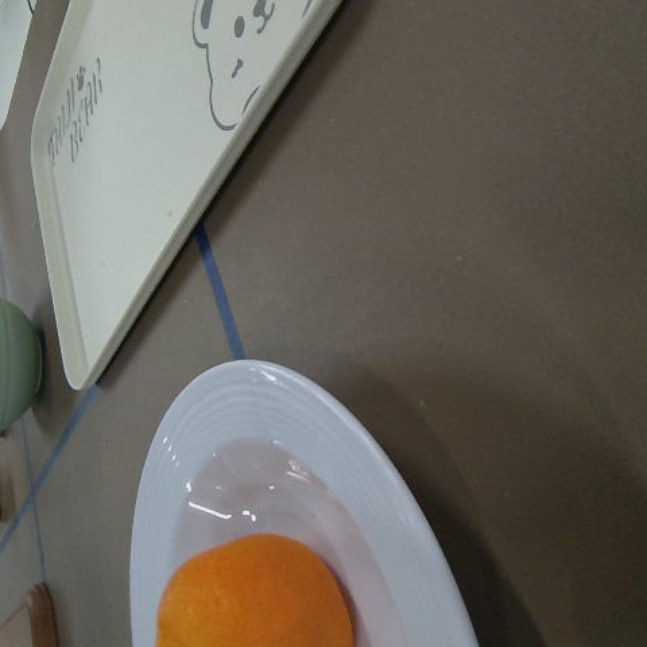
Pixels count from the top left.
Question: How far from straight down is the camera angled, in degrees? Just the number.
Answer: 52

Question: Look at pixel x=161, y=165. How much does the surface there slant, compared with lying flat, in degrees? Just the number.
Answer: 0

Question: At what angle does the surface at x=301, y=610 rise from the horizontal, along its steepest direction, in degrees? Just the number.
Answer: 89

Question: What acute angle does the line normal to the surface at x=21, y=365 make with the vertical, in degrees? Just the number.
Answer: 57

